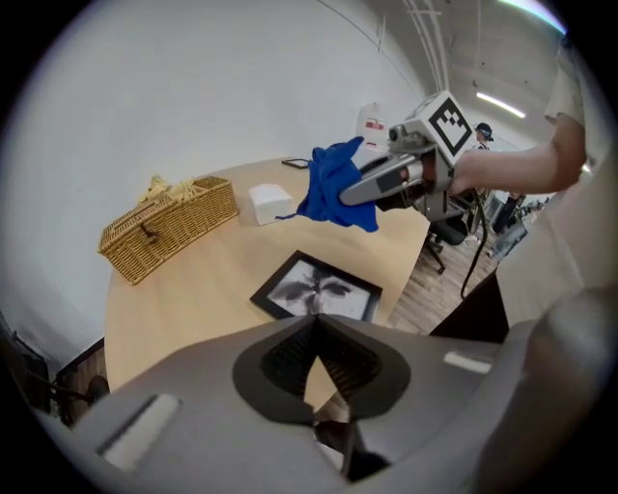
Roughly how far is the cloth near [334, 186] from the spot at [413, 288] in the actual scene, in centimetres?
117.3 centimeters
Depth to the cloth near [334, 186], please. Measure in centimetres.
16.3 centimeters
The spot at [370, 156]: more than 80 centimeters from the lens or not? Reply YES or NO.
YES
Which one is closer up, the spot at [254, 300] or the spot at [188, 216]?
the spot at [254, 300]
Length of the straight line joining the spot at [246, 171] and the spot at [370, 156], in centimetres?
127.5 centimeters
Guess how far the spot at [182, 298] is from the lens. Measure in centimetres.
17.6 centimeters
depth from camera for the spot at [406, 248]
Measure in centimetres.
28.5 centimeters
